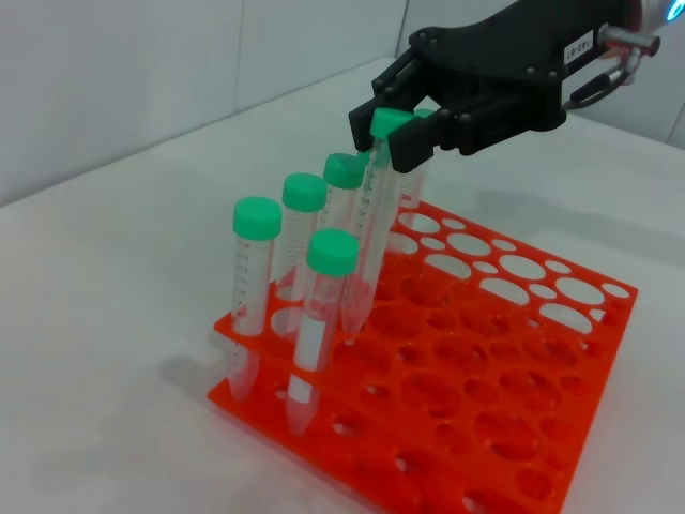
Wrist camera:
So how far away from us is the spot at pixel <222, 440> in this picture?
The camera is separated from the spot at pixel <222, 440> by 31 cm.
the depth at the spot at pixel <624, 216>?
The camera sees the spot at pixel <624, 216> at a depth of 62 cm.
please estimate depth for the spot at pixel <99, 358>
The spot at pixel <99, 358> is at a depth of 35 cm.
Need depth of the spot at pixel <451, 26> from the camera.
Relative to the camera, the spot at pixel <451, 26> sits at a depth of 90 cm.
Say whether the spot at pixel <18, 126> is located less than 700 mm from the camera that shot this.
Yes.
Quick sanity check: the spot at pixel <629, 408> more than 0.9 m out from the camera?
No.
